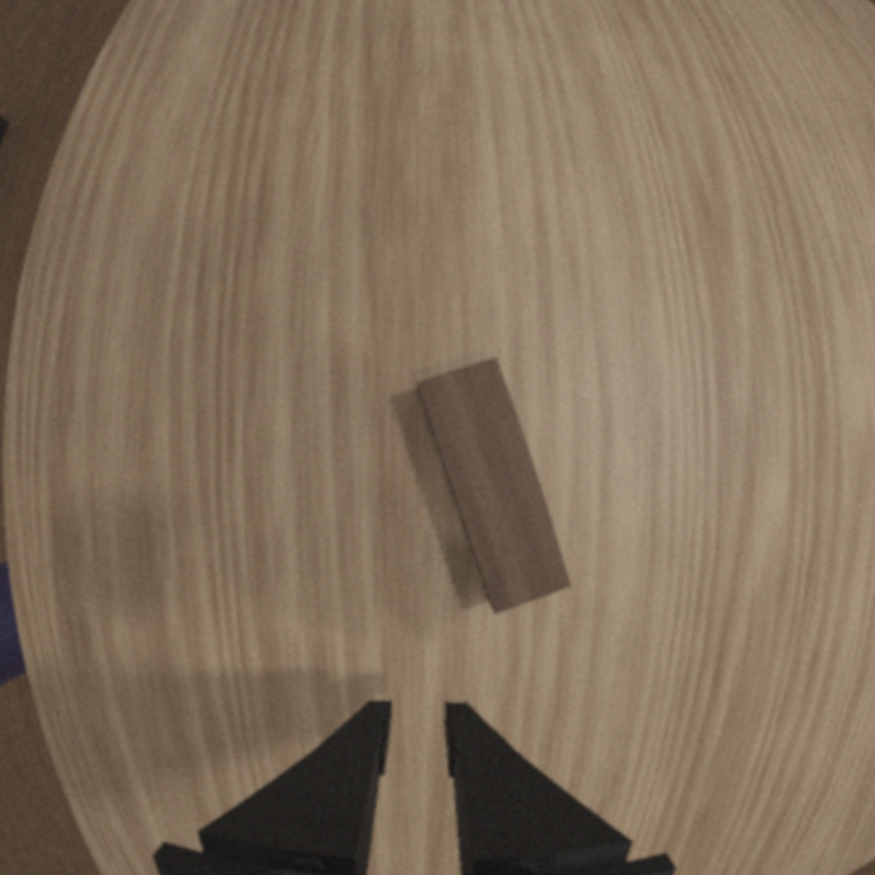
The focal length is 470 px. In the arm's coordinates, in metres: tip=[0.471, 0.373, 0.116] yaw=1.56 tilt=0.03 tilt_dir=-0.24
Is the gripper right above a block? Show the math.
Block: pixel (493, 483)
Spot straight below the gripper: (420, 654)
Gap right in the image ~ 0.025 m
Gap up in the image ~ 0.074 m
Image right, in the arm's axes = (cos(yaw), sin(yaw)) = (cos(1.56), sin(1.56)) = (0.011, 1.000)
Image up, in the arm's axes = (-sin(yaw), cos(yaw)) = (-1.000, 0.011)
Move = gap right * image right + gap up * image up = 0.025 * (0.011, 1.000) + 0.074 * (-1.000, 0.011) = (-0.074, 0.026) m
New position = tip + move = (0.471, 0.373) + (-0.074, 0.026) = (0.397, 0.399) m
Distance to move = sqrt((-0.074)**2 + 0.026**2) = 0.078 m
Lined up (within 0.02 m)? 0.078 >= 0.02, so no
